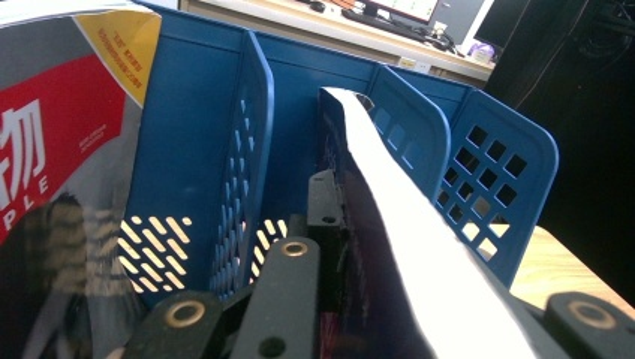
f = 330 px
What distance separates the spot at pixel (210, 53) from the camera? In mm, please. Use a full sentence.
The spot at pixel (210, 53) sits 170 millimetres from the camera.
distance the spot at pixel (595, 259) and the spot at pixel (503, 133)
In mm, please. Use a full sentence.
Measured in 3D, the distance from the spot at pixel (595, 259) to the spot at pixel (503, 133) is 1440 millimetres.
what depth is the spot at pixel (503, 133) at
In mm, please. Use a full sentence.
The distance from the camera to the spot at pixel (503, 133) is 210 millimetres.
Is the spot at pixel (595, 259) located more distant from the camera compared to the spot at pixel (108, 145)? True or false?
true
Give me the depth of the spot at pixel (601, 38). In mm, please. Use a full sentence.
The distance between the lens and the spot at pixel (601, 38) is 1236 millimetres.
